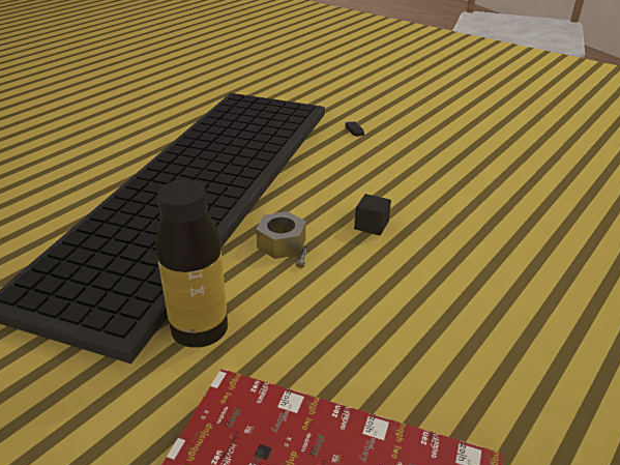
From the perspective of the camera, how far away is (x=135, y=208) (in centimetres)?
52.9

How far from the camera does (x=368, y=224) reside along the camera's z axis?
1.724 feet

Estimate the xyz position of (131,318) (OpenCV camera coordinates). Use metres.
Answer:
(-0.128, 0.062, 0.418)

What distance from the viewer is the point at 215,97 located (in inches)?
30.68

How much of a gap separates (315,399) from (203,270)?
108 millimetres

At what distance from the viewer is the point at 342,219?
0.550 meters

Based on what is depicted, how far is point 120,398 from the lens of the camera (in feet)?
1.239

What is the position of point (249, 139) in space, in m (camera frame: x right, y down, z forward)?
(-0.066, -0.103, 0.645)

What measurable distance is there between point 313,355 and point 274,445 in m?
0.094

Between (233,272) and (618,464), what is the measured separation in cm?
29.7

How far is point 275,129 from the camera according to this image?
66.4 centimetres

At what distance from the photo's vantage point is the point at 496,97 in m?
0.788

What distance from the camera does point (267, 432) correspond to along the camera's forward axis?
0.333 metres

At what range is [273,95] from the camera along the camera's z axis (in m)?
0.787

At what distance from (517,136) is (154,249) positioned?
446 millimetres

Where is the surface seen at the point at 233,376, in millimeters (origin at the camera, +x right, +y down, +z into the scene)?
(-48, 90, 365)

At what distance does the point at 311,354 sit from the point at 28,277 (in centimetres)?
22.8
